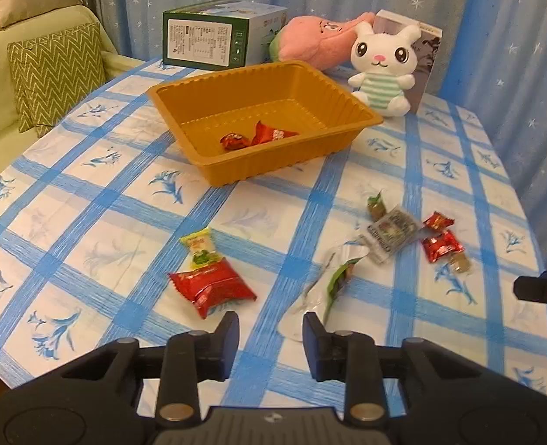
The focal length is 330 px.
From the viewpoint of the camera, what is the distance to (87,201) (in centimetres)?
35.1

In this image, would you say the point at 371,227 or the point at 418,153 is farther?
the point at 418,153

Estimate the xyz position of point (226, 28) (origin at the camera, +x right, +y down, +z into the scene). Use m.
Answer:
(-0.092, -0.386, 0.560)

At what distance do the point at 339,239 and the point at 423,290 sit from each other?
109 mm

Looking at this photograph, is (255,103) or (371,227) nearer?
(371,227)

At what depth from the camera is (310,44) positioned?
587 mm

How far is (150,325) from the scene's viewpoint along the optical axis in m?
0.26

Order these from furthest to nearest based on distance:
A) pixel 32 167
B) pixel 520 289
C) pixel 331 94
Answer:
pixel 331 94, pixel 32 167, pixel 520 289

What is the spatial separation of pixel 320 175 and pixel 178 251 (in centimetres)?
21.3

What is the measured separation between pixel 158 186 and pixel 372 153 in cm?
31.4

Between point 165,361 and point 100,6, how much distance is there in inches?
65.55

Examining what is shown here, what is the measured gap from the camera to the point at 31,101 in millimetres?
919

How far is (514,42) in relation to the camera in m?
0.55

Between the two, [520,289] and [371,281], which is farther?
[371,281]

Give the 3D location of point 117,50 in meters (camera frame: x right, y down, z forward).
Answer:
(-0.728, -0.822, 1.257)

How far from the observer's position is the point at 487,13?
1.810ft

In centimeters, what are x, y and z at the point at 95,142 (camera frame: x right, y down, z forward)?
(-26.8, -12.4, 43.0)

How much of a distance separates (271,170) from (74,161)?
0.28m

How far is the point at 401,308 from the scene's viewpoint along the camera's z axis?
29.9cm

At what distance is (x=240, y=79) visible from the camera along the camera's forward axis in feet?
1.59

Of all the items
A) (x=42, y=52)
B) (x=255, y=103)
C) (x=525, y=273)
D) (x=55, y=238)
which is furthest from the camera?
(x=42, y=52)

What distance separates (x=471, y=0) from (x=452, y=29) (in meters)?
0.11

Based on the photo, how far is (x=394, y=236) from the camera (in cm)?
33.9
